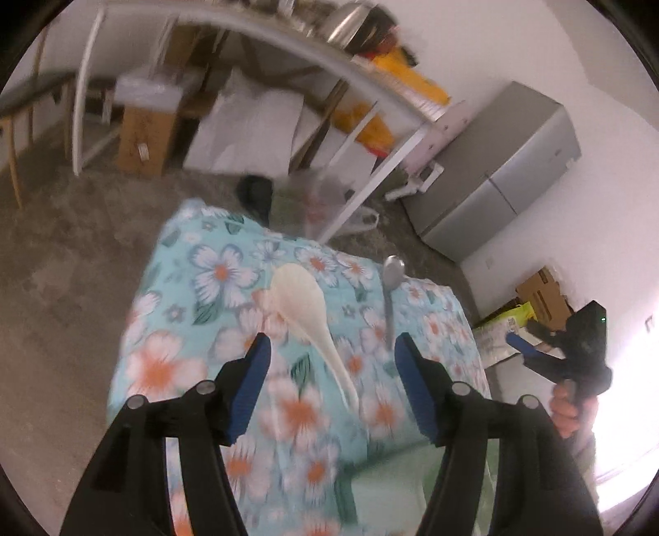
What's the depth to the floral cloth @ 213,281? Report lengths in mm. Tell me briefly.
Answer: The camera is 220 mm from the floral cloth @ 213,281.
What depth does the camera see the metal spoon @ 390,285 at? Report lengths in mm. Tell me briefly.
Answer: 394 mm, roughly.
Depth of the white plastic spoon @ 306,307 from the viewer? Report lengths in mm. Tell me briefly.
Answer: Its depth is about 271 mm.
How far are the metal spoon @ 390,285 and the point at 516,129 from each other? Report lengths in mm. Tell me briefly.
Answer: approx 1777 mm
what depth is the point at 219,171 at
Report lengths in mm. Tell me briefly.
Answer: 1024 mm from the camera.
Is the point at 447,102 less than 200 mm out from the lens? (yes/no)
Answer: No.
